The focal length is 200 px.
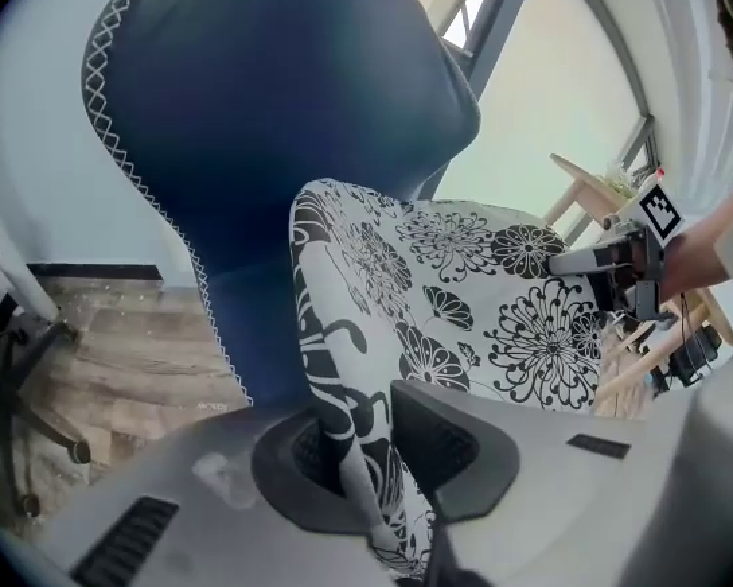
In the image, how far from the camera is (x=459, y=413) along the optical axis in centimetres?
7.0

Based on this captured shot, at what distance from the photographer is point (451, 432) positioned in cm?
6.6

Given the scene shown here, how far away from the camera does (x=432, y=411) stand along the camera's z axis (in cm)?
7.5

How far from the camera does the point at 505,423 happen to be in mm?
57
